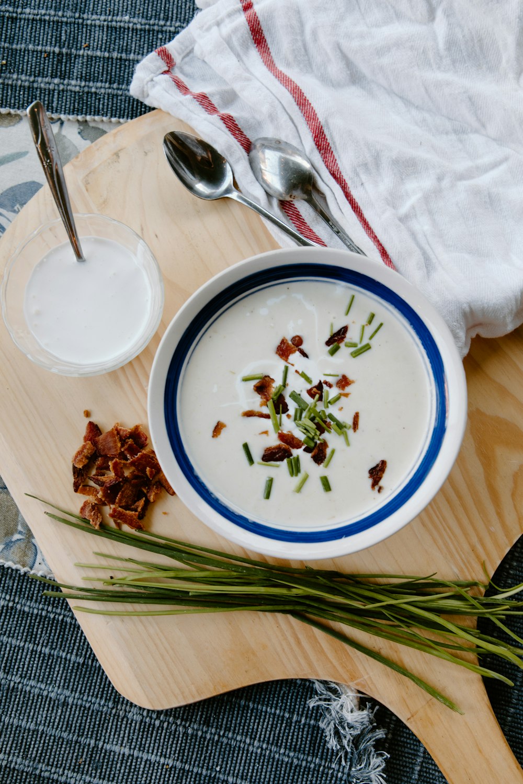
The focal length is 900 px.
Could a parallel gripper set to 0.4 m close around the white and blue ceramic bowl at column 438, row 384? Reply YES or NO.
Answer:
YES
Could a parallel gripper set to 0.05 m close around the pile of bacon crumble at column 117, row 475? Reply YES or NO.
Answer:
NO
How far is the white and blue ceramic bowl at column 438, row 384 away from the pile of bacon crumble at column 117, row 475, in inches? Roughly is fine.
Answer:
Roughly 8 in
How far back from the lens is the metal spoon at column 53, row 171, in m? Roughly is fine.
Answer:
Roughly 0.51 m
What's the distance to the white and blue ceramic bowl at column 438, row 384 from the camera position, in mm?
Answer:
Roughly 517 mm
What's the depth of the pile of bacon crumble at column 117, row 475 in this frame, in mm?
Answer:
Roughly 559 mm
